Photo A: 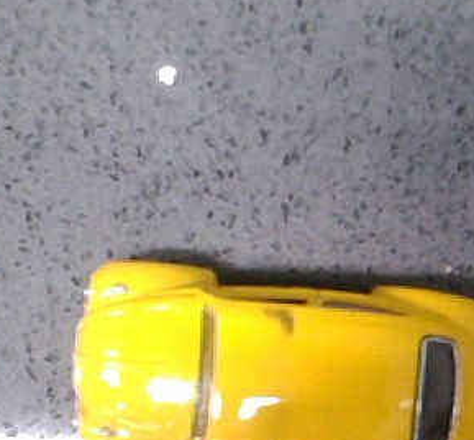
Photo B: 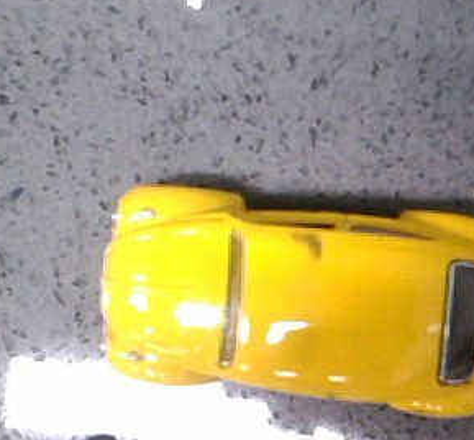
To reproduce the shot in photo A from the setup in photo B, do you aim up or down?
up
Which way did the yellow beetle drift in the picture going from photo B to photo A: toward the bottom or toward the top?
toward the bottom
